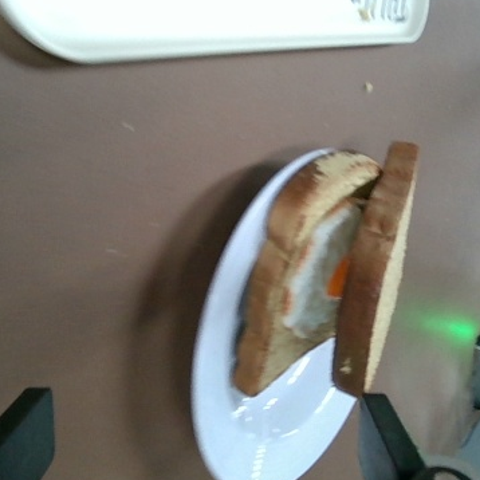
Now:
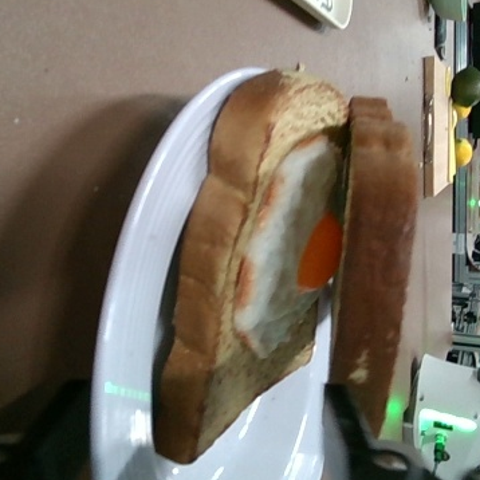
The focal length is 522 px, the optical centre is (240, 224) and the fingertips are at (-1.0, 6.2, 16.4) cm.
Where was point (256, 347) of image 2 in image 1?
[298, 334]
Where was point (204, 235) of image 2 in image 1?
[261, 277]
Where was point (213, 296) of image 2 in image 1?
[266, 311]
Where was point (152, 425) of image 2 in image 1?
[232, 373]
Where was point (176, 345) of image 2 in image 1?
[246, 331]
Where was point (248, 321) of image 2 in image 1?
[290, 322]
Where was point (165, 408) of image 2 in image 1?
[240, 364]
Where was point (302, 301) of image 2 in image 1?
[333, 301]
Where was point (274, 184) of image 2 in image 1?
[306, 246]
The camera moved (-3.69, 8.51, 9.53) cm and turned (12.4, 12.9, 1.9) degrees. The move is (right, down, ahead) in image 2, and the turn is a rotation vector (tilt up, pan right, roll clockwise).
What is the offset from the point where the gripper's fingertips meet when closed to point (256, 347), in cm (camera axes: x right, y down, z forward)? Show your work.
In image 1: (298, 334)
Lens distortion: small
Corrected for the turn = (298, 334) rotated by (-12.4, -12.9, -1.9) degrees = (185, 460)
Parallax in y = 460 - 347 = 113 px
Pixels from centre = 460 - 224 = 236 px
Depth = (focal length × move down - pixels from centre × move ahead) / parallax = (522 × 8.51 - 236 × 9.53) / 113 = (4442.22 - 2249.08) / 113 = 2193.14 / 113 = 19.4 cm
Right of the camera = (x - centre x) × depth / focal length = (256 - 240) × 19.4 / 522 = 0.6 cm
Down from the camera = (y - centre y) × depth / focal length = (347 - 224) × 19.4 / 522 = 4.6 cm
From the fingertips = (right, down, depth) - fingertips = (0.6, 4.6, 19.4) - (-1.0, 6.2, 16.4) = (1.6, -1.6, 3.0) cm
If I closed now, would that point be between the fingertips? no
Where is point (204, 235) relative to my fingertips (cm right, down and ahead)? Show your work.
In image 1: (261, 277)
Lens distortion: small
Corrected for the turn = (261, 277) rotated by (-12.4, -12.9, -1.9) degrees = (144, 399)
Parallax in y = 399 - 235 = 164 px
Pixels from centre = 399 - 224 = 175 px
Depth = (focal length × move down - pixels from centre × move ahead) / parallax = (522 × 8.51 - 175 × 9.53) / 164 = (4442.22 - 1667.75) / 164 = 2774.47 / 164 = 16.9 cm
Right of the camera = (x - centre x) × depth / focal length = (204 - 240) × 16.9 / 522 = -1.2 cm
Down from the camera = (y - centre y) × depth / focal length = (235 - 224) × 16.9 / 522 = 0.4 cm
From the fingertips = (right, down, depth) - fingertips = (-1.2, 0.4, 16.9) - (-1.0, 6.2, 16.4) = (-0.2, -5.8, 0.5) cm
If I closed now, would that point be between the fingertips? no
